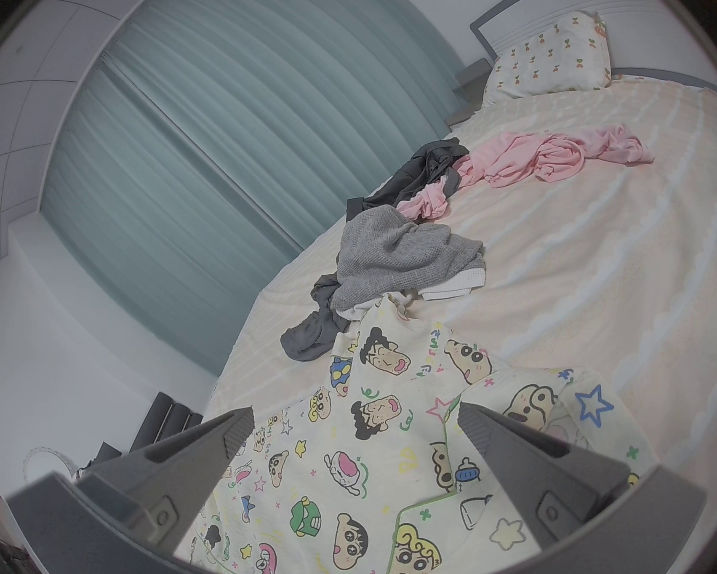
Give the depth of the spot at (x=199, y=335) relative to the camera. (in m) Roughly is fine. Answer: 1.69
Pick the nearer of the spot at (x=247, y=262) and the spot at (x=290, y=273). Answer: spot at (x=290, y=273)
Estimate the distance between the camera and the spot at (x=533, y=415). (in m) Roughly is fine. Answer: 0.10
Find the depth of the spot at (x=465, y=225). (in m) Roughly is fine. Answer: 0.34
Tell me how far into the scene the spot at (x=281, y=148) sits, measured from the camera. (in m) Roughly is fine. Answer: 1.16
